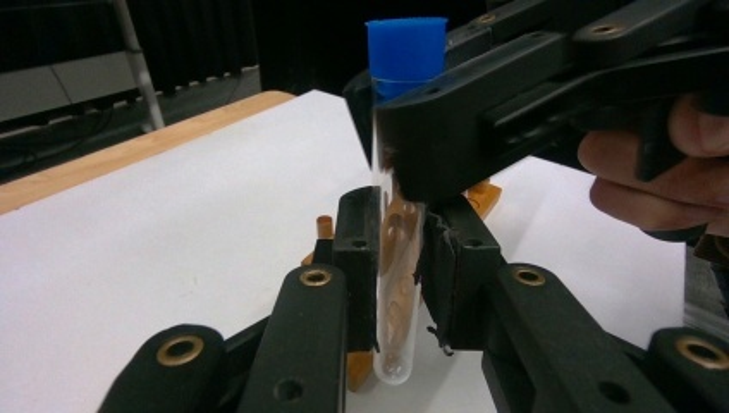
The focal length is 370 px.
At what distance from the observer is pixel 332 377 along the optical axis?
50 mm

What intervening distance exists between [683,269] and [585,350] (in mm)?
348

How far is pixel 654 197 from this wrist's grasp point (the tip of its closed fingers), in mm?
102

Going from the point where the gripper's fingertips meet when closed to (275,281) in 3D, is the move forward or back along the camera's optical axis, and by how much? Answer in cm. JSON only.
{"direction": "forward", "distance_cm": 16.5}

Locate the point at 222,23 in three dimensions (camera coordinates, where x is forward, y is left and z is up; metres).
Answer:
(2.232, 0.854, 1.107)

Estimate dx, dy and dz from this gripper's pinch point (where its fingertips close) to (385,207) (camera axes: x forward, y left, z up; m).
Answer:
(-0.038, 0.005, 0.007)

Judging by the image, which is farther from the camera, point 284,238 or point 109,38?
point 109,38

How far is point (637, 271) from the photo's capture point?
0.994 feet

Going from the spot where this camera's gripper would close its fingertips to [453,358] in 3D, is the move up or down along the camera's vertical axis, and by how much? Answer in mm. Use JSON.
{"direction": "down", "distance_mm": 87}

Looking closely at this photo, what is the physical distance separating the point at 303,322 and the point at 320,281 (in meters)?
0.012

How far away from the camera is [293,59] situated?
54.46 inches

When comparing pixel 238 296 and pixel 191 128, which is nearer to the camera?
pixel 238 296

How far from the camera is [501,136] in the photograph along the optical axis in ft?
0.229

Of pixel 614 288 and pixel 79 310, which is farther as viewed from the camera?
pixel 614 288

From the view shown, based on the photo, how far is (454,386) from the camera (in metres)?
0.219

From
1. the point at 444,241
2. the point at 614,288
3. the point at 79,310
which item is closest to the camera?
the point at 444,241

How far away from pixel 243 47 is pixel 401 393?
2606mm

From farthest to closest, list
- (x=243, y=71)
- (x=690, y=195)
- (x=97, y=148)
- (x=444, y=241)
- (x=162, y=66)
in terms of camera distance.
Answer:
(x=243, y=71) > (x=162, y=66) > (x=97, y=148) > (x=690, y=195) > (x=444, y=241)

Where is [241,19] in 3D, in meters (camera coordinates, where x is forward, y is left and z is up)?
(2.323, 0.770, 1.174)

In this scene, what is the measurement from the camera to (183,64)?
7.041ft

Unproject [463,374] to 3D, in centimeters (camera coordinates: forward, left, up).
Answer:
(22.6, -6.0, -10.1)

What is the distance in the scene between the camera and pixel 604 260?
0.311 metres

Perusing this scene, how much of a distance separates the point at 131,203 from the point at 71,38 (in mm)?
1758

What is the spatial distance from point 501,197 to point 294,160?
0.224 metres

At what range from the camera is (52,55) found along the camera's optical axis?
1.543 metres

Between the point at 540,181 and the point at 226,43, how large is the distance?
2387 mm

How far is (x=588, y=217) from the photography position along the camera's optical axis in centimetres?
35.8
